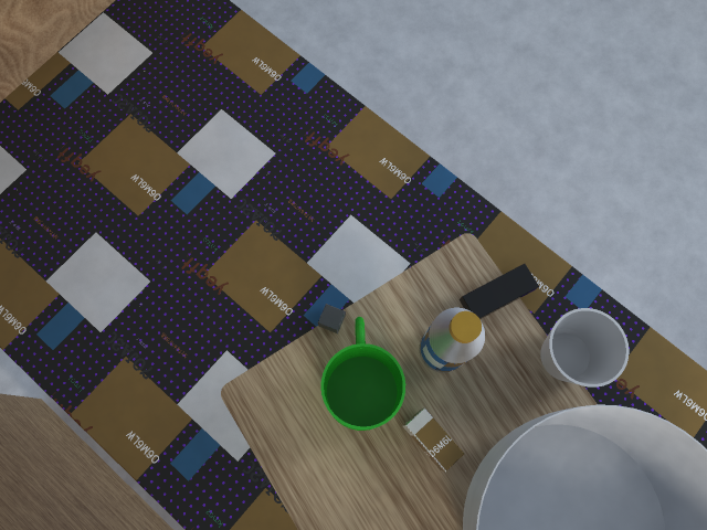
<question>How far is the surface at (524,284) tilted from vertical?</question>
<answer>90°</answer>
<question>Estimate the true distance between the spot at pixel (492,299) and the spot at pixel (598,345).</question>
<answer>13.3 centimeters</answer>
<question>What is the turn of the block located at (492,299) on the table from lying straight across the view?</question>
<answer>28°</answer>
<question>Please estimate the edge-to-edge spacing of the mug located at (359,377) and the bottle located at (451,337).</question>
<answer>3.8 centimeters</answer>
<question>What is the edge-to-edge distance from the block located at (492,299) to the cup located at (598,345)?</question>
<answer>5.3 centimeters</answer>
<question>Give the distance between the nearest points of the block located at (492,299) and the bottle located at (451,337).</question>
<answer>2.1 centimeters</answer>
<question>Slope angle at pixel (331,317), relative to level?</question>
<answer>0°</answer>
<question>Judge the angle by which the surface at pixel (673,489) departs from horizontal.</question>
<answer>80°</answer>
